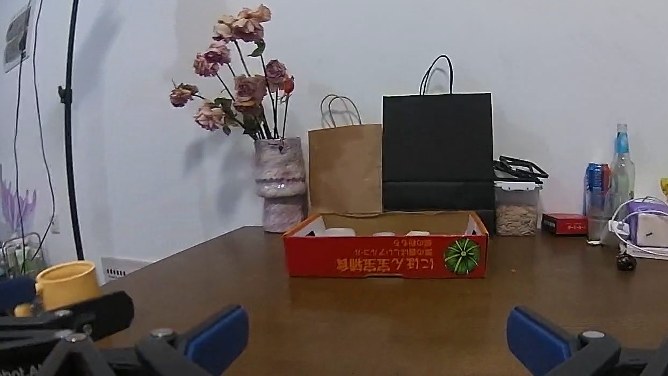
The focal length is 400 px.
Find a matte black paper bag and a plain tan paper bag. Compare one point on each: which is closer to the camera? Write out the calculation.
Matte black paper bag: at (437, 152), depth ≈ 87.6 cm
Plain tan paper bag: at (345, 171), depth ≈ 97.8 cm
Depths: 87.6 < 97.8
Answer: matte black paper bag
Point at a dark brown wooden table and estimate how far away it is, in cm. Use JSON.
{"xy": [432, 327], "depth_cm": 45.0}
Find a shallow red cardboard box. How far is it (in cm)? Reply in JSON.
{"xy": [386, 254], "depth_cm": 61.9}
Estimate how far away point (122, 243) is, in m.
1.289
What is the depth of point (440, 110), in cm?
86.1
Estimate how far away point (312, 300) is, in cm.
54.7
